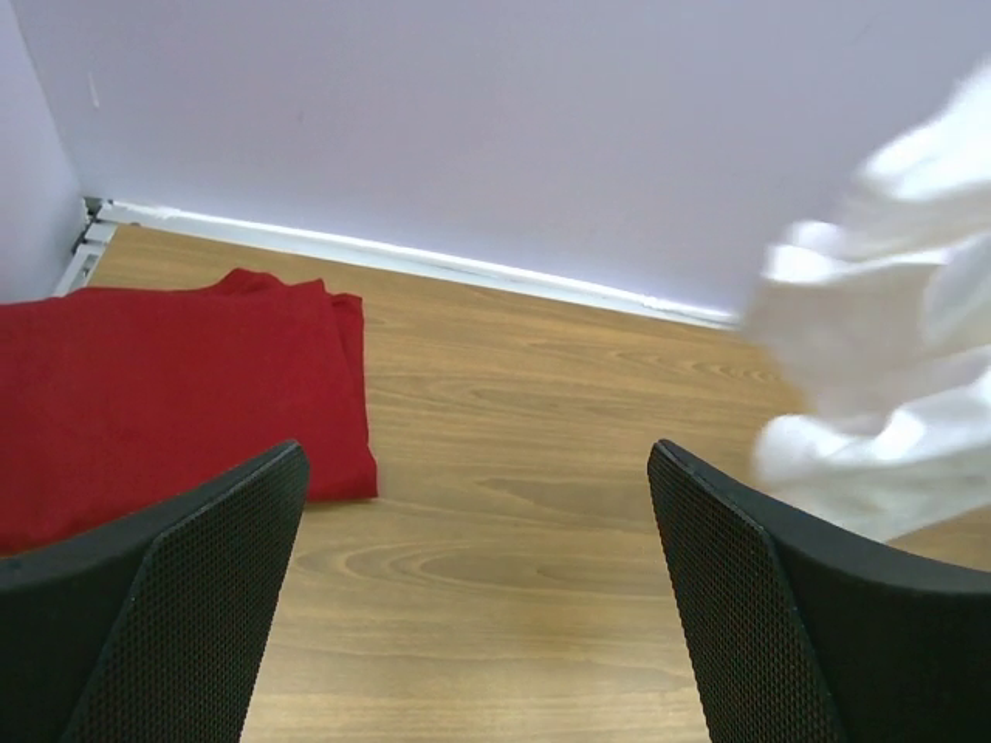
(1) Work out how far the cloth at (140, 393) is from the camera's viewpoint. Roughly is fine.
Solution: approx. 18 in
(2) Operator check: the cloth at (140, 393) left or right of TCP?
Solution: left
